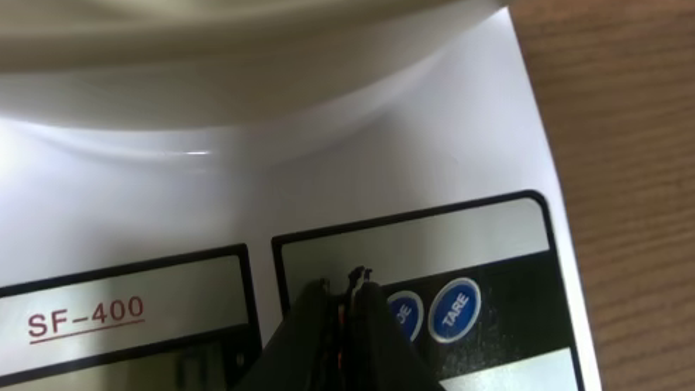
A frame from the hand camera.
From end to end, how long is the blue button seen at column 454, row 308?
1.6 cm
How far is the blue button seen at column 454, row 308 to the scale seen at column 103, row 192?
8.3 cm
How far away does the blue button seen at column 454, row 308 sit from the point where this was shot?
10.7 cm
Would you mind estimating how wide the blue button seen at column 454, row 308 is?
1.1 cm
